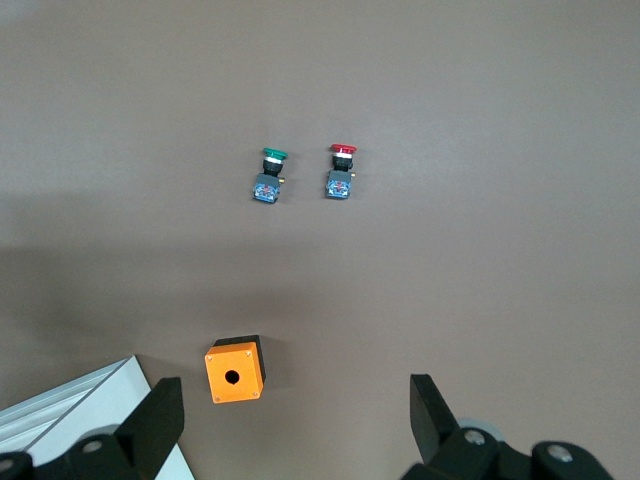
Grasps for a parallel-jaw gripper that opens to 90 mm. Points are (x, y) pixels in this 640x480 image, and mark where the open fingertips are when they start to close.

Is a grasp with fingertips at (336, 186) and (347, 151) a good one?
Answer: No

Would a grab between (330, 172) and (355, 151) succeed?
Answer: No

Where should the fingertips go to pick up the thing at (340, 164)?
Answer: [[324, 169], [357, 174]]

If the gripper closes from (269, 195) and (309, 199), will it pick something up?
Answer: No

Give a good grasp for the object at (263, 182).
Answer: [[254, 171], [290, 181]]

